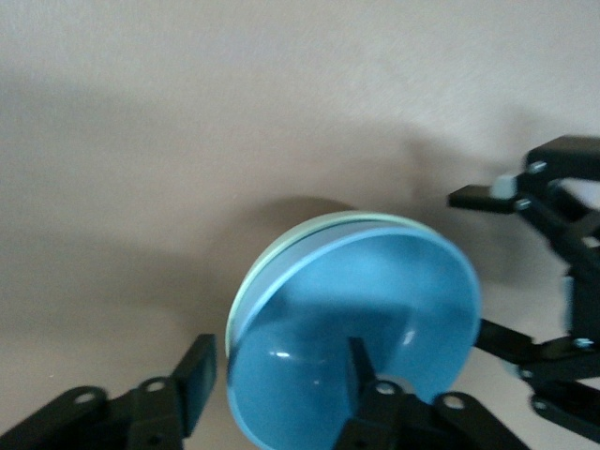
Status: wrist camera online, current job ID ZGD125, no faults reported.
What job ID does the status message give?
ZGD125
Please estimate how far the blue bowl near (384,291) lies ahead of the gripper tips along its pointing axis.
About 0.040 m.
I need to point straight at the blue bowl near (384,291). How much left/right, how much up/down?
About 0.056 m to the right and 0.024 m up.
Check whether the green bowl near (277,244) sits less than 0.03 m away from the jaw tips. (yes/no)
No.
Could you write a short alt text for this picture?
Black robot grippers around nested blue and pale green bowls against a plain, light surface.
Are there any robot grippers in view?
Yes, black ones.
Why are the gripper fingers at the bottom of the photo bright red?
They aren't red; the gripper fingers at the bottom are black.
